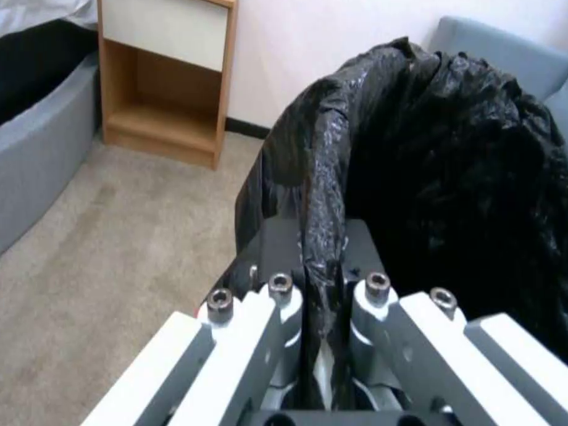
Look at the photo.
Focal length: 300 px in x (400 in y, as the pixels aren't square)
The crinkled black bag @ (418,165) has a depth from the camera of 0.195 metres.
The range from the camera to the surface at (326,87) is 0.125 metres.
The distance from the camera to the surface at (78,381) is 0.523 metres.
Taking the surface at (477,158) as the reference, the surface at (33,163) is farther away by 0.505 metres.
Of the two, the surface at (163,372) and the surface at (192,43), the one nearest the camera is the surface at (163,372).
